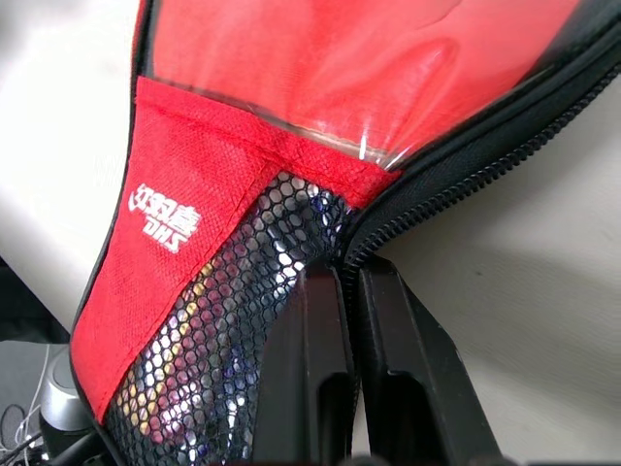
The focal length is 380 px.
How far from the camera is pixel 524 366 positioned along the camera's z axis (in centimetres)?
9.5

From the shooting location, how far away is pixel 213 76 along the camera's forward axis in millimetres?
120

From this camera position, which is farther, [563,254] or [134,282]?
[134,282]

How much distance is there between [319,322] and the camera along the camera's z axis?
0.07 meters

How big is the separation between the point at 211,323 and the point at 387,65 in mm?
83

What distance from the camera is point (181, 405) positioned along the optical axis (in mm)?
115

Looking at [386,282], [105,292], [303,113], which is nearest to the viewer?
[386,282]

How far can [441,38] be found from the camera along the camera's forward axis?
0.08 meters

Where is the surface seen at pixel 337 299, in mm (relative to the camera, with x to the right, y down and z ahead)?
(6, 12, 72)

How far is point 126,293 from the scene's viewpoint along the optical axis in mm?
129

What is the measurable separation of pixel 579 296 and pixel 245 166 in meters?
0.09

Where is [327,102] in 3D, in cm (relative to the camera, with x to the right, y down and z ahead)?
(0.6, -3.3, 9.8)

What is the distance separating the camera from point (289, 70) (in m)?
0.10

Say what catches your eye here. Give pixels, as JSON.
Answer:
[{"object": "mesh pocket", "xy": [228, 320]}]

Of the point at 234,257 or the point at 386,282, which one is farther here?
the point at 234,257

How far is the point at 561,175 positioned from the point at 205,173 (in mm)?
91

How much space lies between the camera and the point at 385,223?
3.23 inches

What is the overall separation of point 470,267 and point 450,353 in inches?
1.49
